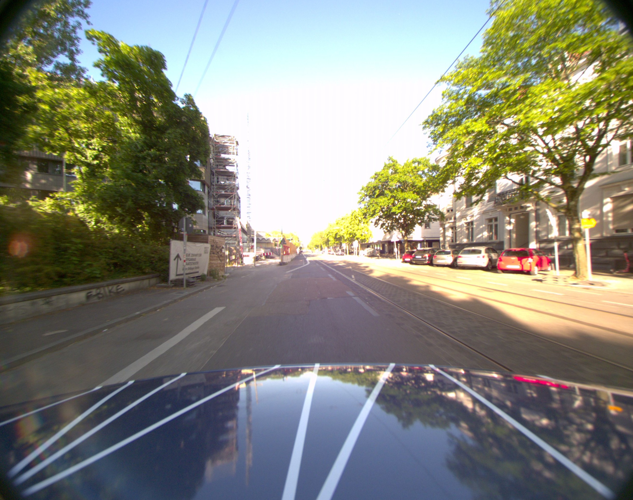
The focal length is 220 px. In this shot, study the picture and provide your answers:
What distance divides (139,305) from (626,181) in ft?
77.5

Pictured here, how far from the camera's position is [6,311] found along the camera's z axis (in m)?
4.74

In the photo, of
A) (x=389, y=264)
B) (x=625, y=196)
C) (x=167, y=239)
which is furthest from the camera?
(x=389, y=264)

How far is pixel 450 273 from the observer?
15959mm

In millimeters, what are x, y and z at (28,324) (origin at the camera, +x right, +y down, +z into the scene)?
(-6663, 1652, 5116)

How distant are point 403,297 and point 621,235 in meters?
15.0

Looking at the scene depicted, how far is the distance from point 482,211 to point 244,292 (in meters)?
23.5

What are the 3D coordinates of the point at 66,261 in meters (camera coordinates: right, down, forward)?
(-7.58, 0.28, 6.71)

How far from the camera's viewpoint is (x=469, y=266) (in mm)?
15271

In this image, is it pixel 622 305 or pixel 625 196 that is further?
pixel 625 196

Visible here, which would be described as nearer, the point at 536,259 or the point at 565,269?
the point at 536,259

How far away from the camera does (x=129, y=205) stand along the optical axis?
876 centimetres

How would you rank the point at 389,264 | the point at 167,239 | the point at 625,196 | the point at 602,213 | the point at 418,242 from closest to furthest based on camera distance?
1. the point at 167,239
2. the point at 625,196
3. the point at 602,213
4. the point at 389,264
5. the point at 418,242

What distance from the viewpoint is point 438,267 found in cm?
1901

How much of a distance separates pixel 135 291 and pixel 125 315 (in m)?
2.91

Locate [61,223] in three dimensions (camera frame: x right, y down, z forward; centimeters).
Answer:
(-819, -92, 711)

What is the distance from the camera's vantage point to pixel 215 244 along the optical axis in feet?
43.8

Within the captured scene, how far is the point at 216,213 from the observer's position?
111 feet

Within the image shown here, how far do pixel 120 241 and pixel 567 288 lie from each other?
59.8 ft

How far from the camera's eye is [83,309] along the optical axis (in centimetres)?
638

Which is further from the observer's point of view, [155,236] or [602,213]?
[602,213]

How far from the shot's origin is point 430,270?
59.1 ft

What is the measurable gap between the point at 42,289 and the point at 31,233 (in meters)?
1.50
